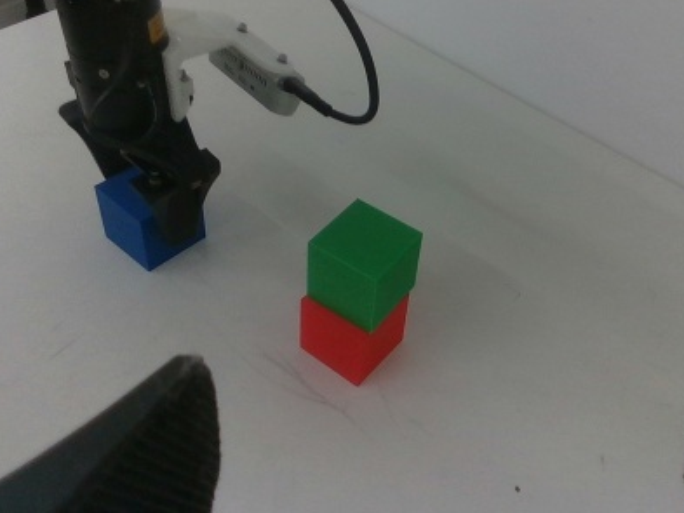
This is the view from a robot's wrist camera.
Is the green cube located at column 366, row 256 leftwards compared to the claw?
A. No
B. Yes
B. Yes
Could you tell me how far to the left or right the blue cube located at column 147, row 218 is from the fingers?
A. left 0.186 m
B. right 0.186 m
A. left 0.186 m
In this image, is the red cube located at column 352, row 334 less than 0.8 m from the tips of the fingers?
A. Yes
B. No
A. Yes
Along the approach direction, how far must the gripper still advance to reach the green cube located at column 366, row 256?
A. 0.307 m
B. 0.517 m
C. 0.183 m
A. 0.307 m
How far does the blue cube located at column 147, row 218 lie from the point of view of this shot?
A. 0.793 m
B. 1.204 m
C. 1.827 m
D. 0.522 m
D. 0.522 m
